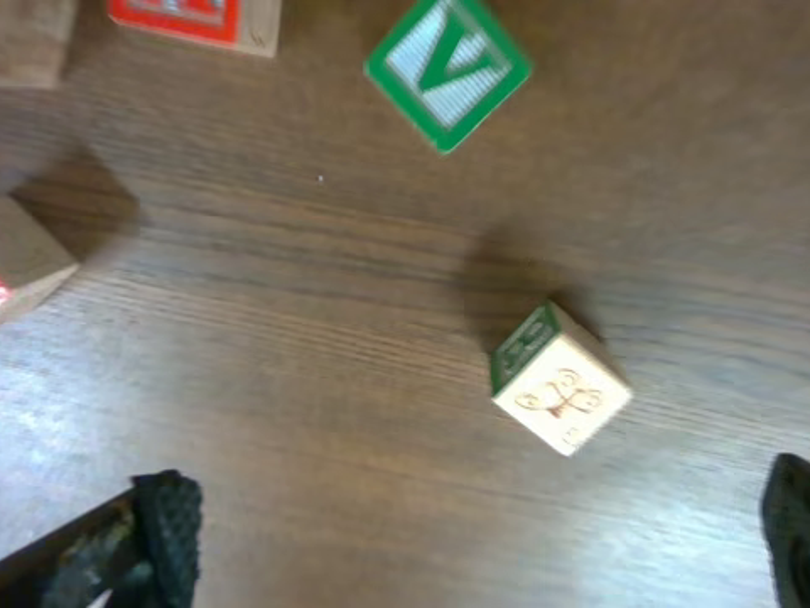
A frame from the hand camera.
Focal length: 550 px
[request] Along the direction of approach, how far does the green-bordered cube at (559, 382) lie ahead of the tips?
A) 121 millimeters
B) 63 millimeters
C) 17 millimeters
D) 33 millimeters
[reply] B) 63 millimeters
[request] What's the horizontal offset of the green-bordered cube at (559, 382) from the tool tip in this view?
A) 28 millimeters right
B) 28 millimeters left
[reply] A) 28 millimeters right
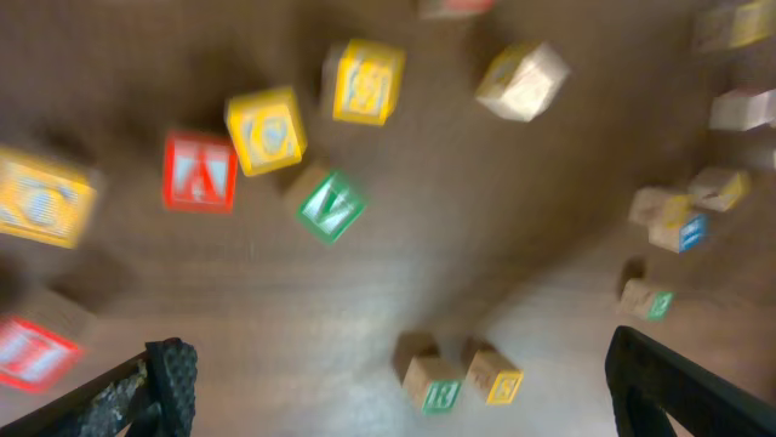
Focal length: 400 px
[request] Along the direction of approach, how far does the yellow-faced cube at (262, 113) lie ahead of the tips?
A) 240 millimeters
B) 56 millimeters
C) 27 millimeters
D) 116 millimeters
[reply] D) 116 millimeters
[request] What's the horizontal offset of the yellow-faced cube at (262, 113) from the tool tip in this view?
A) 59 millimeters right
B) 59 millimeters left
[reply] B) 59 millimeters left
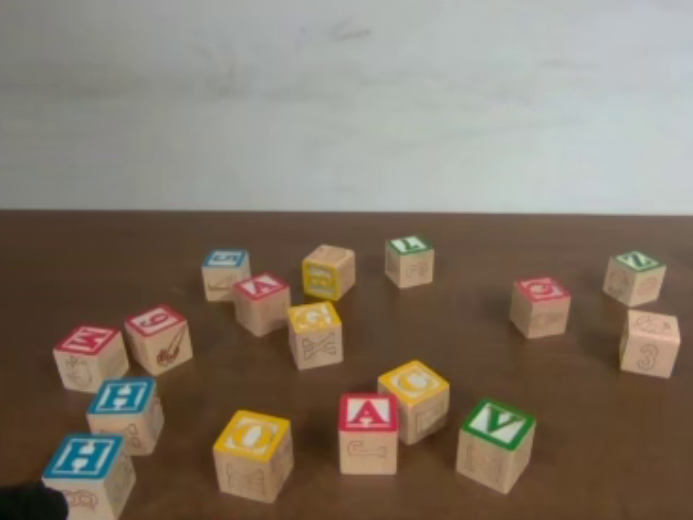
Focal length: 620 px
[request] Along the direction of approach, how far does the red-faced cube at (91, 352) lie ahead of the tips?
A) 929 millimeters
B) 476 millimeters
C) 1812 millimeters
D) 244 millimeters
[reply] D) 244 millimeters
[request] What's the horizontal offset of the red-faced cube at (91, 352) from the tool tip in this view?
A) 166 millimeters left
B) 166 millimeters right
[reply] A) 166 millimeters left
